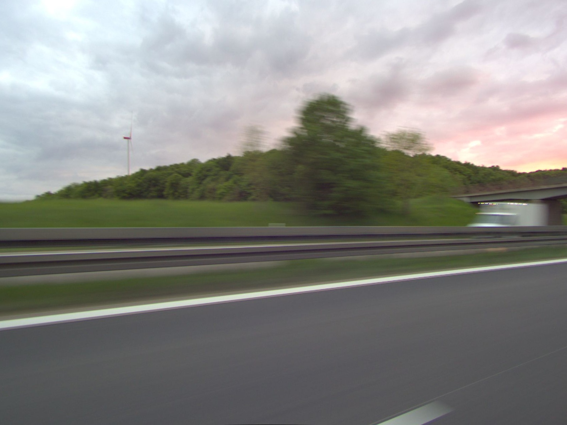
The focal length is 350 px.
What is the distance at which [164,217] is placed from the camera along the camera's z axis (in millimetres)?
24254

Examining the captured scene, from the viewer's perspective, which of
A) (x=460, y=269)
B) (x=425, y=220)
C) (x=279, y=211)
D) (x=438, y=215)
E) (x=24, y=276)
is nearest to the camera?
(x=24, y=276)

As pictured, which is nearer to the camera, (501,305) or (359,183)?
(501,305)

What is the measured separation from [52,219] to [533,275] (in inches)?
912

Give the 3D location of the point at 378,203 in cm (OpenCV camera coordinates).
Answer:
(942, -89, 3510)

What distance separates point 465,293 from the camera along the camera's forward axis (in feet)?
22.9

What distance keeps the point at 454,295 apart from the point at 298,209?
2659 cm

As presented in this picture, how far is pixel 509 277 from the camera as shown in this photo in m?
8.96

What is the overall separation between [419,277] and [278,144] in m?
26.4

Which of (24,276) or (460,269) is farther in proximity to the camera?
(460,269)

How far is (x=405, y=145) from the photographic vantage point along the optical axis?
3873cm

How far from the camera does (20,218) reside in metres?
19.7

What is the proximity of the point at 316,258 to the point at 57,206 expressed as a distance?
68.8 feet

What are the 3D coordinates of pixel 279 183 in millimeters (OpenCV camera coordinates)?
(-433, -2517, 32070)

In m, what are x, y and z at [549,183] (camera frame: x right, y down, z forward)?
(31.56, -3.28, 42.86)

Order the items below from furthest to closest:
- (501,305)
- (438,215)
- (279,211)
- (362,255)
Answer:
(438,215)
(279,211)
(362,255)
(501,305)

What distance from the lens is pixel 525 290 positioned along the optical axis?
739 centimetres

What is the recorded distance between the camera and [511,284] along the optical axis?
7.98 meters

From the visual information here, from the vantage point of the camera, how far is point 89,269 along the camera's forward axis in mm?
5643

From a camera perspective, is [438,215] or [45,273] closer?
[45,273]

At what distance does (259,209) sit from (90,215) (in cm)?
1327

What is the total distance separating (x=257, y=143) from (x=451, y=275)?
78.3 ft

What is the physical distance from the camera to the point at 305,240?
10.5 metres
